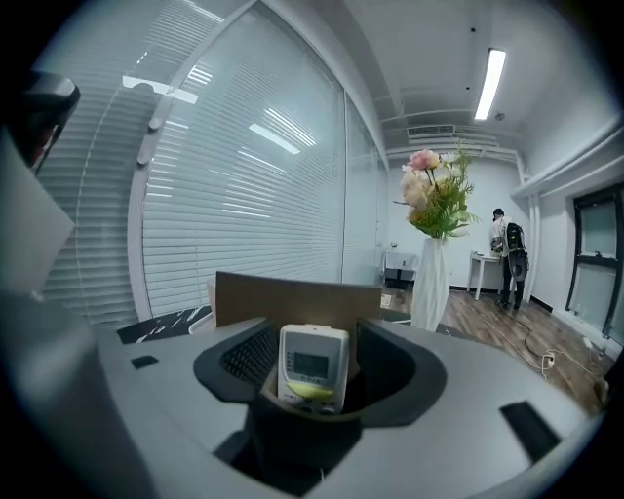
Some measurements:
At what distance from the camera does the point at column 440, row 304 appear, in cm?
Approximately 22.9 centimetres.
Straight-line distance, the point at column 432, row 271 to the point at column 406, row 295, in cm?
Just about 272.6 centimetres.
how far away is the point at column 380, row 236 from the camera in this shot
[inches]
Roughly 92.8 inches.
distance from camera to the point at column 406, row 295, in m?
Maybe 2.391 metres.
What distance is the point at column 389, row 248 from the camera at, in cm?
Somewhere near 300.2 centimetres.
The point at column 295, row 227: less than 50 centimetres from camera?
No.
